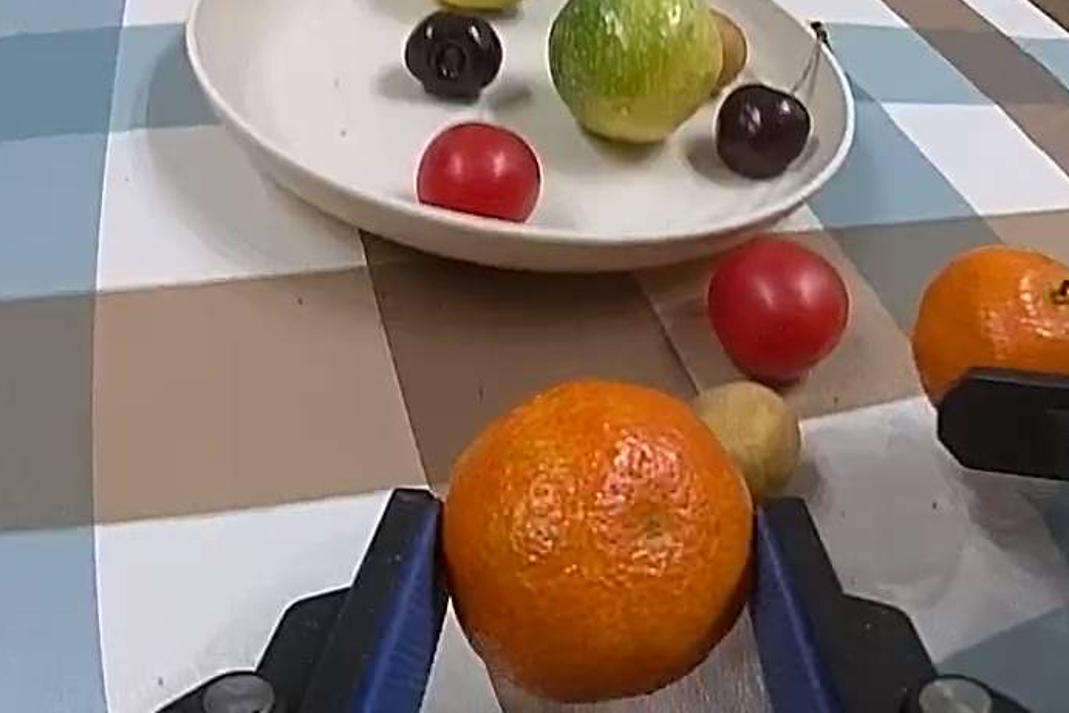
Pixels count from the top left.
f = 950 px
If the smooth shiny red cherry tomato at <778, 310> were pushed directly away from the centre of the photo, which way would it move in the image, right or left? Right
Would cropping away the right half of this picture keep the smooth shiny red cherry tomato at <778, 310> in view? No
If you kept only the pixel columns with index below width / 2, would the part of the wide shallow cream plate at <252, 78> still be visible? Yes
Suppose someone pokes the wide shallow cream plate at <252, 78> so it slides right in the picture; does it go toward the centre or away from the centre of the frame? Toward the centre
